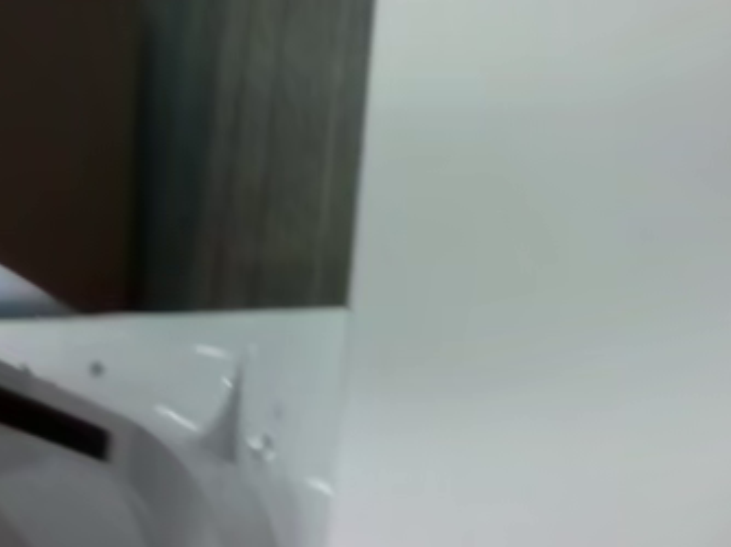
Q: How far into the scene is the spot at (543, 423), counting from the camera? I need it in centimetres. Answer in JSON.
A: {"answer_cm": 28.0}
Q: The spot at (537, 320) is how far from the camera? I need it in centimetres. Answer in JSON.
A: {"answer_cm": 28.8}
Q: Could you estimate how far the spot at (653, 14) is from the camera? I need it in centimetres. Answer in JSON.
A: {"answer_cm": 30.3}
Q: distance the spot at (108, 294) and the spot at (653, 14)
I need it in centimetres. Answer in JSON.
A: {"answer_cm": 84.9}
